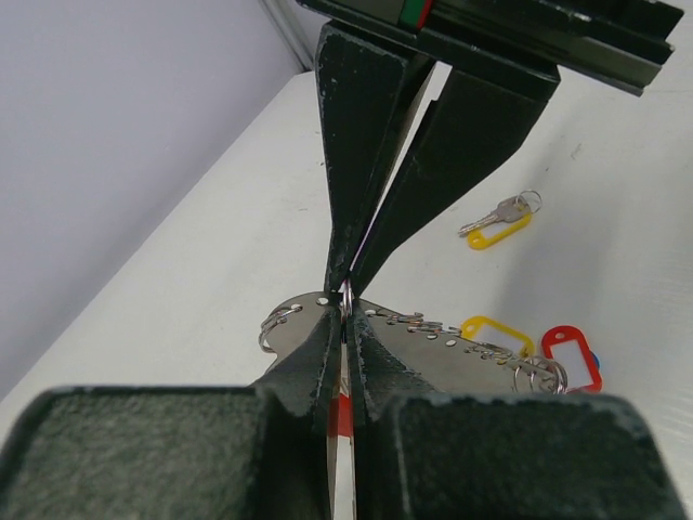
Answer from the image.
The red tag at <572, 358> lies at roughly 0.228 m from the camera.
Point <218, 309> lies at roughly 0.424 m from the camera.
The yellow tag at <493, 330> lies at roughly 0.261 m from the camera.
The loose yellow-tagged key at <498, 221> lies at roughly 0.312 m from the camera.
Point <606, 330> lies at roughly 0.227 m from the camera.
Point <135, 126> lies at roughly 0.619 m from the camera.
